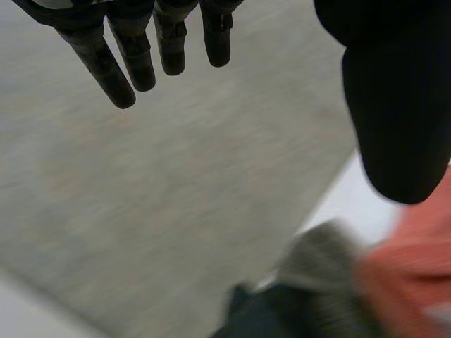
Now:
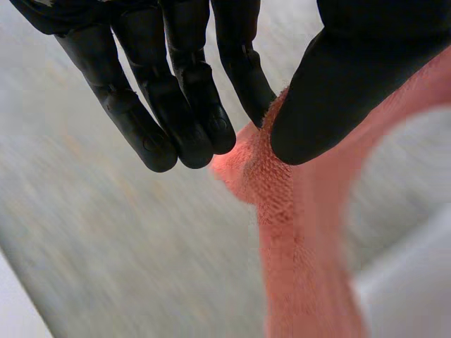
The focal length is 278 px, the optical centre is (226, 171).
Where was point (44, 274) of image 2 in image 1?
[28, 255]
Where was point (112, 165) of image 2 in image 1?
[61, 109]
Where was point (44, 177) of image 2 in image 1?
out of view
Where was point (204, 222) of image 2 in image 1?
[189, 144]
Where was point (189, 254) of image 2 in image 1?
[184, 182]
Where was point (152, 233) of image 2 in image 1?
[136, 172]
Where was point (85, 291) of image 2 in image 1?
[83, 257]
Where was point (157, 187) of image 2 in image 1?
[124, 120]
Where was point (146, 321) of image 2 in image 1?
[162, 265]
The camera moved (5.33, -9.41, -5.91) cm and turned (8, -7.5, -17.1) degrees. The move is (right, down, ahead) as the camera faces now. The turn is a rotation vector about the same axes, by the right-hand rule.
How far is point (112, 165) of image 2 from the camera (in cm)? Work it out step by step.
Same point in image 1: (61, 109)
Lens distortion: small
Without the rotation = (61, 109) rotated by (-8, 7.5, 17.1) degrees = (128, 114)
Disparity in y = 114 - 165 = -51 px
Pixels from centre = 114 - 171 = -57 px
Depth = (focal length · move down - pixels from centre · move ahead) / disparity = (278 · (-9.41) - (-57) · (-5.91)) / (-51) = (-2615.98 - 336.87) / (-51) = -2952.85 / (-51) = 57.9 cm
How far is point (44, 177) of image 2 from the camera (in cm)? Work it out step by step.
Same point in image 1: out of view, so can't triangulate
Estimated depth ≈ 57.0 cm
